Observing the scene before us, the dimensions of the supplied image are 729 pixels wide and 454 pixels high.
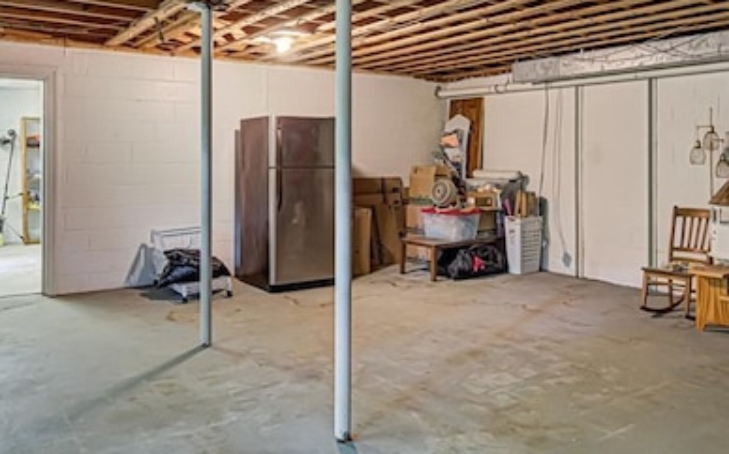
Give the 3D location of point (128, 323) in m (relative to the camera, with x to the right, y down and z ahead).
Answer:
(-1.88, 0.76, 5.33)

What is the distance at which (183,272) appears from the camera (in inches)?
251

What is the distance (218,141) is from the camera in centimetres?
716

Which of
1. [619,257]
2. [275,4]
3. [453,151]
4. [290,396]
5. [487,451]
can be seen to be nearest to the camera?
[487,451]

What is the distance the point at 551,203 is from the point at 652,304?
6.46ft

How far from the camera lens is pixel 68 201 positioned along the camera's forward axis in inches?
250

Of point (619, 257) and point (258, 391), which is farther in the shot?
point (619, 257)

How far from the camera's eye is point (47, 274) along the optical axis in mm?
6326

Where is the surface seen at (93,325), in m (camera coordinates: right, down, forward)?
(-2.15, 0.77, 5.27)

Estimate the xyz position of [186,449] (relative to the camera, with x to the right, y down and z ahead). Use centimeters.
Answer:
(-81, 101, 311)

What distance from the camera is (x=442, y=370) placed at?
14.0 ft

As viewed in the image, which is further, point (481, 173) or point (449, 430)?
point (481, 173)

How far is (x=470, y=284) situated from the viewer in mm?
7007

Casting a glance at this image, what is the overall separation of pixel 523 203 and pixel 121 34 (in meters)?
4.72

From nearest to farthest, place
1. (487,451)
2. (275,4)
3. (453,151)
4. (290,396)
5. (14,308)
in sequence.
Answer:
(487,451), (290,396), (275,4), (14,308), (453,151)

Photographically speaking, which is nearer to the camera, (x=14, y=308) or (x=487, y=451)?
(x=487, y=451)

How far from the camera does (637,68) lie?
6.26 metres

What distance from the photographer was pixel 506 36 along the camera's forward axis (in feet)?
19.7

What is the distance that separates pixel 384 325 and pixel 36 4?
363 cm

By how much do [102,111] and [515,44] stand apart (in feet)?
13.7

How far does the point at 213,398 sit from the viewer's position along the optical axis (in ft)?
12.2

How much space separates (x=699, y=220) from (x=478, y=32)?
2786 mm

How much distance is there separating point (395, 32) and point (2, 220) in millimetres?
7549
